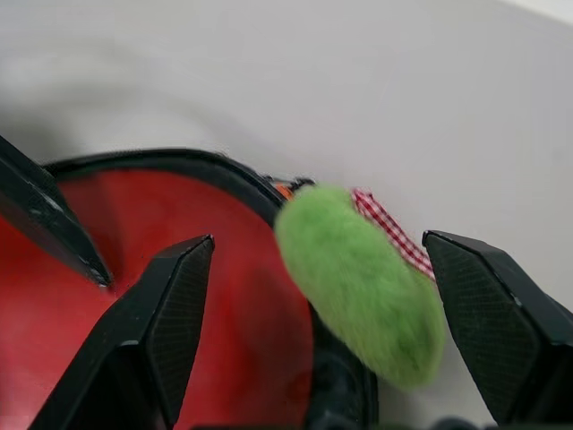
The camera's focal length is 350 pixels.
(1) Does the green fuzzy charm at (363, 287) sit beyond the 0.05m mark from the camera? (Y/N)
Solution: Y
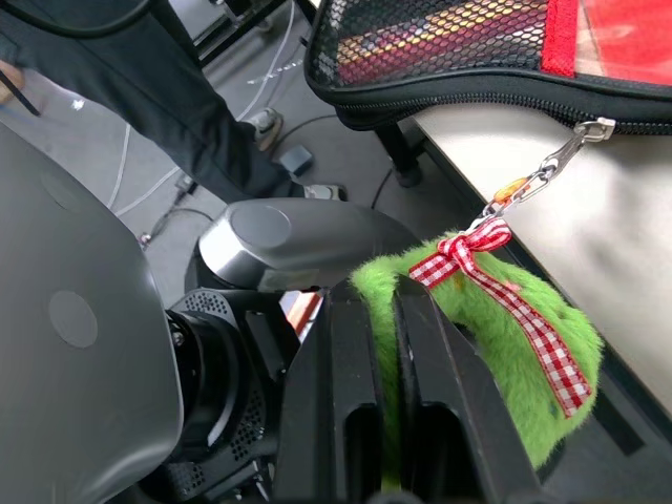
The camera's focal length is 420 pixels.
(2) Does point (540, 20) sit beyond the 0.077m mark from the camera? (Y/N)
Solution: Y
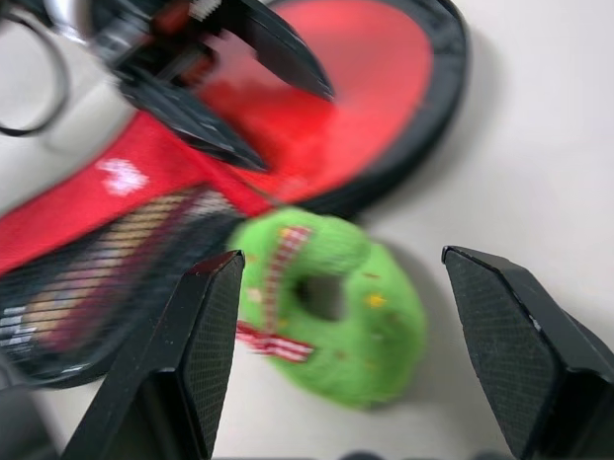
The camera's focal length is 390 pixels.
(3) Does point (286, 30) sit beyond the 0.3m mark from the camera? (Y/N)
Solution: N
